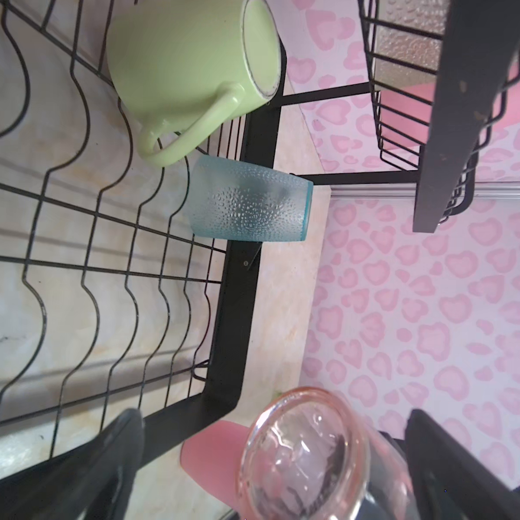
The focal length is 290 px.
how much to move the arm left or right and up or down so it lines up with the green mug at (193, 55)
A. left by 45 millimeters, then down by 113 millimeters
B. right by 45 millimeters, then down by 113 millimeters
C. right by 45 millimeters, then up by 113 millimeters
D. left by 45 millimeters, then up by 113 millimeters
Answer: D.
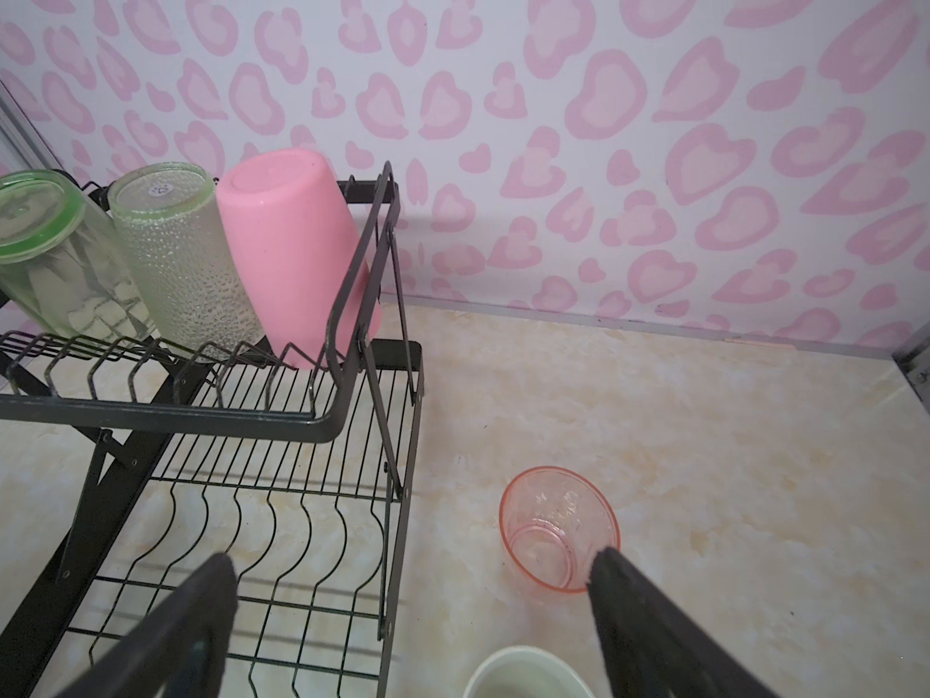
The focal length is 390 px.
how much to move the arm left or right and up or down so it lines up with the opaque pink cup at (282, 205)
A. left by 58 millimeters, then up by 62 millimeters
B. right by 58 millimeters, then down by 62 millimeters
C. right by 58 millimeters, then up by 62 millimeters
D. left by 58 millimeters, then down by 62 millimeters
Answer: A.
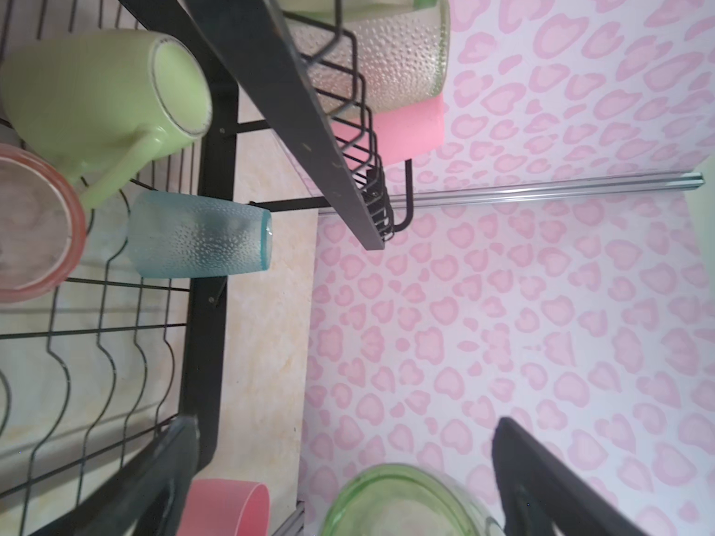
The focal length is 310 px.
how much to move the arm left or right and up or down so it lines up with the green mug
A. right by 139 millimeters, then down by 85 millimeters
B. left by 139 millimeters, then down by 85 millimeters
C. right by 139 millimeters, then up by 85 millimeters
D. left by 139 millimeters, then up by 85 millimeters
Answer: D.
